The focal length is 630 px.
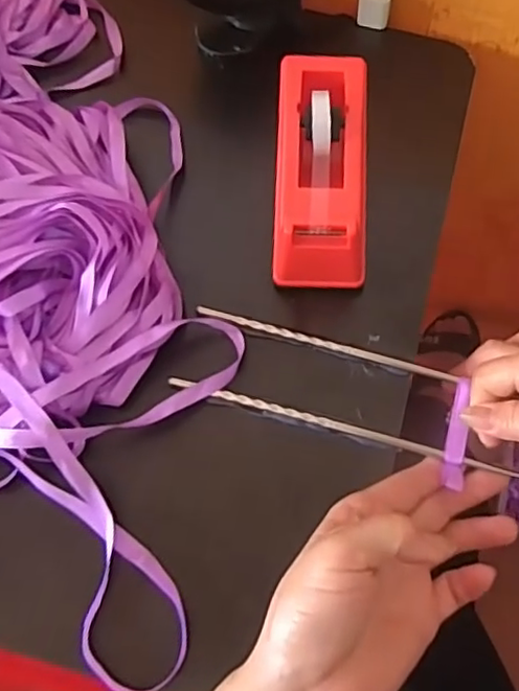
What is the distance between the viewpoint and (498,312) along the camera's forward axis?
3.168ft

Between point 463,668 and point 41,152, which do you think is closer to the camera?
point 41,152

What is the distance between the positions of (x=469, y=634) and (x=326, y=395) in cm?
23.7

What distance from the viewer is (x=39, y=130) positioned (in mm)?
455

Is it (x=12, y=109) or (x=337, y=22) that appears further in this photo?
(x=337, y=22)

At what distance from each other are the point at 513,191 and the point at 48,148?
0.52m

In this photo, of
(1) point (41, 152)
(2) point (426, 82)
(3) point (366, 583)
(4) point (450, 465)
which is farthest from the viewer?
(2) point (426, 82)

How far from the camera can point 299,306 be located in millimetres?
427

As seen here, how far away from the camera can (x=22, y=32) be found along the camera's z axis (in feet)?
1.67

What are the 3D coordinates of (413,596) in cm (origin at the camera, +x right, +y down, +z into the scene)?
(8.2, 12.9, 34.2)

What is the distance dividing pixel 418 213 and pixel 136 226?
7.65 inches

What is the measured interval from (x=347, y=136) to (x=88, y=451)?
0.25 m

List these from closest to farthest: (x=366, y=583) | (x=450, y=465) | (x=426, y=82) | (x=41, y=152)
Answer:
(x=366, y=583), (x=450, y=465), (x=41, y=152), (x=426, y=82)

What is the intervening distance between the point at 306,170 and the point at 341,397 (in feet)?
0.48

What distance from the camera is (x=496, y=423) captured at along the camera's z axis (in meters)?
0.36

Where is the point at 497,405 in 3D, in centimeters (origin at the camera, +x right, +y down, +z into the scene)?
(13.9, 3.4, 35.9)

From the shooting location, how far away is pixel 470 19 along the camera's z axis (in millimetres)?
496

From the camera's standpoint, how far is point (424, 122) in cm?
46.6

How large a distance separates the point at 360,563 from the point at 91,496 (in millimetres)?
158

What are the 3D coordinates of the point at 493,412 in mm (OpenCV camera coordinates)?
(136, 38, 359)

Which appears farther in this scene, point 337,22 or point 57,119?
point 337,22

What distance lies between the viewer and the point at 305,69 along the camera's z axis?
1.339 ft

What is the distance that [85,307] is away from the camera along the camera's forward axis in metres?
0.39
